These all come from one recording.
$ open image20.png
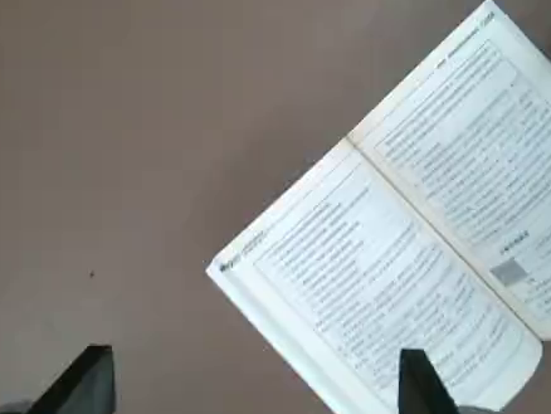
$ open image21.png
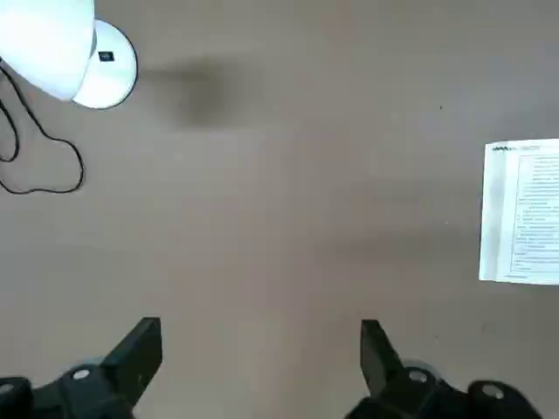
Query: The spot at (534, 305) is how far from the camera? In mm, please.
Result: 602
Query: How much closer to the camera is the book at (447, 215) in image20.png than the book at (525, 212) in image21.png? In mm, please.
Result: 162
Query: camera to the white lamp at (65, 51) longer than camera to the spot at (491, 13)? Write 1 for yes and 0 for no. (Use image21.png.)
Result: 0
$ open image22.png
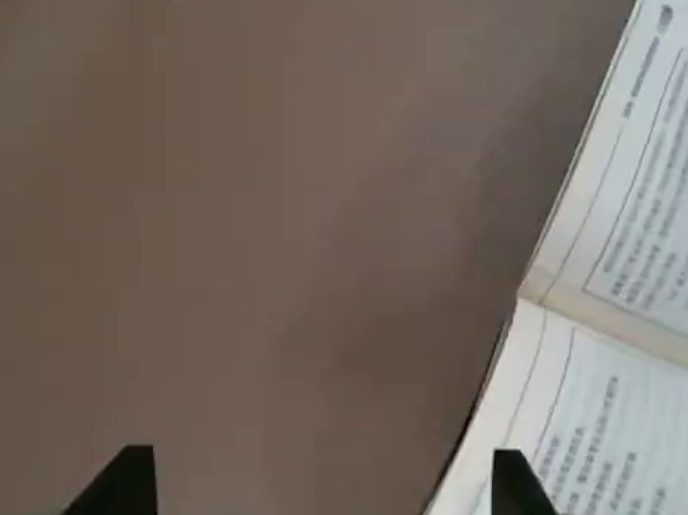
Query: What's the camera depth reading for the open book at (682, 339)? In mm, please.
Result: 230
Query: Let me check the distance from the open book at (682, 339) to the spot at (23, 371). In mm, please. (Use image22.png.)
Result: 294
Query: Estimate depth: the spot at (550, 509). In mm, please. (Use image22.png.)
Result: 108
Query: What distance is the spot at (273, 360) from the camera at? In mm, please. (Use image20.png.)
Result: 422
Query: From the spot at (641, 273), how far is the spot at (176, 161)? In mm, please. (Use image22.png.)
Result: 220
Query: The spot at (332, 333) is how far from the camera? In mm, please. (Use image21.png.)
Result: 627
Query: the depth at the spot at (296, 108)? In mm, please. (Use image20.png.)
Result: 416
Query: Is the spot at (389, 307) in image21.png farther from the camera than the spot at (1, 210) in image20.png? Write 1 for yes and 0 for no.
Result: 1
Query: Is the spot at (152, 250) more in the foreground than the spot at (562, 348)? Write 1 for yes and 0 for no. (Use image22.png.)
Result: 0
